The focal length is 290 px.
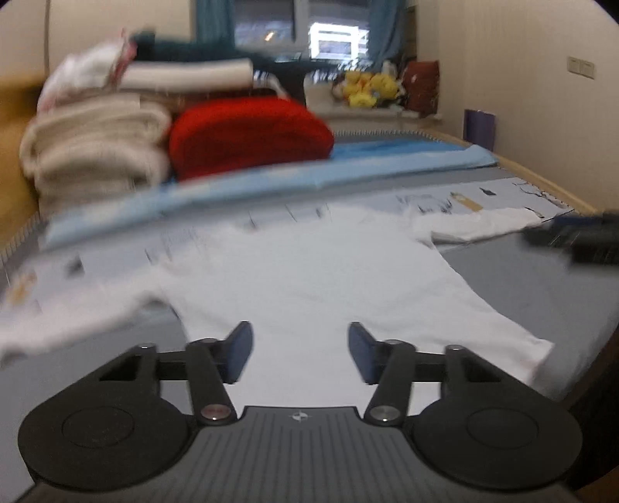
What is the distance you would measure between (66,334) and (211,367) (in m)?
0.47

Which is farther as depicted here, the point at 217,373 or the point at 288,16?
the point at 288,16

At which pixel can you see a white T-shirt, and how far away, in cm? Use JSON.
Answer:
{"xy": [309, 278], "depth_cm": 47.9}

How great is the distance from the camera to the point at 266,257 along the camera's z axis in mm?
537

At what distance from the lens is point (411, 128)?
1616 millimetres

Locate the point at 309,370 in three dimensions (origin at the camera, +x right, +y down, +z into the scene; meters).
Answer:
(0.009, 0.133, 0.329)

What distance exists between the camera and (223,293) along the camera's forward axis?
451mm

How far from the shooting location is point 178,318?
405 mm

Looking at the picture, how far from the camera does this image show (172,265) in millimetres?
521

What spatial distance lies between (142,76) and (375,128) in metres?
1.29

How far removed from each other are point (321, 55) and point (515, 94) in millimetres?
1586

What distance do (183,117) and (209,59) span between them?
0.913ft

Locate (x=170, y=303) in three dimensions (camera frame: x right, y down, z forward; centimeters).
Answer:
(-21.3, 7.3, 43.2)

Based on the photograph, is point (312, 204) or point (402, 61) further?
point (402, 61)

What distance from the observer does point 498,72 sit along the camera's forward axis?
117.2cm

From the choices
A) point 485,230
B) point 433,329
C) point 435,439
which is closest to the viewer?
point 435,439

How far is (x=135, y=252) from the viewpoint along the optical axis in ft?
1.86

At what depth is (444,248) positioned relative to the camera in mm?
547
